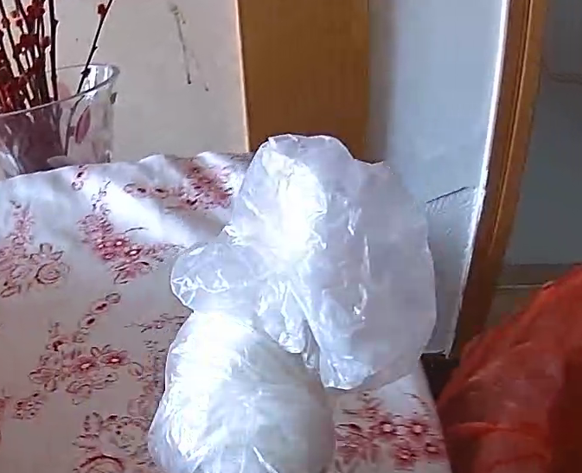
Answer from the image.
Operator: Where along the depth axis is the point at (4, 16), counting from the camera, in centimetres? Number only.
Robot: 34.9
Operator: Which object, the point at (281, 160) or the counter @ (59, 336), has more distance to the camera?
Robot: counter @ (59, 336)
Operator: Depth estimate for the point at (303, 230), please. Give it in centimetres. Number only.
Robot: 11.4
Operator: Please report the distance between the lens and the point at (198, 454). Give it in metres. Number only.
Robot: 0.104
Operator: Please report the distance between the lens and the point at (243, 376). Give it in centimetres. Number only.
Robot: 11.3
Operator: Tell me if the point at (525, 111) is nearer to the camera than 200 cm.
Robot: Yes.
